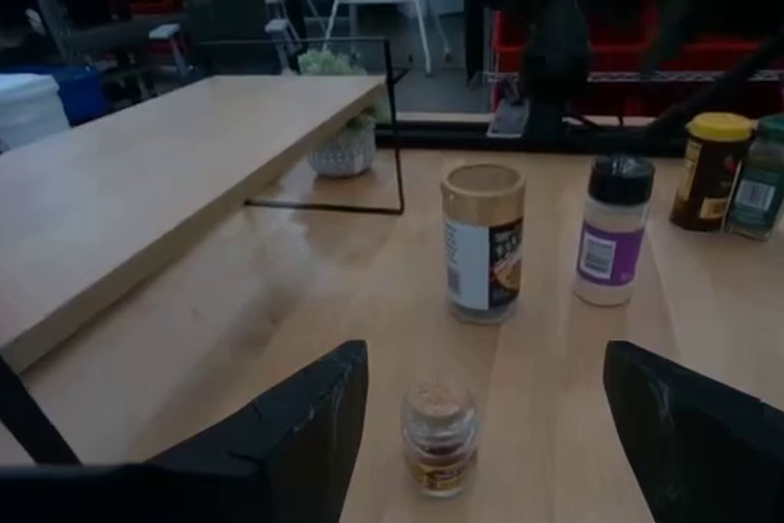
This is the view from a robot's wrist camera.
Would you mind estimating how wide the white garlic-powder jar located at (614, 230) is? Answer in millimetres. 43 mm, roughly.
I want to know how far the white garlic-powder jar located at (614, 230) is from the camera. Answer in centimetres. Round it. Looks like 36 cm.
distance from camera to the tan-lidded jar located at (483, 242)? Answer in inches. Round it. Depth: 13 in.
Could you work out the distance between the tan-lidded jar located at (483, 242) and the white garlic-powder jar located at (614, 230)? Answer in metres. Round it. Looks like 0.10 m.
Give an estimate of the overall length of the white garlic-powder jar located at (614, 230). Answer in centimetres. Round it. 12 cm or so.
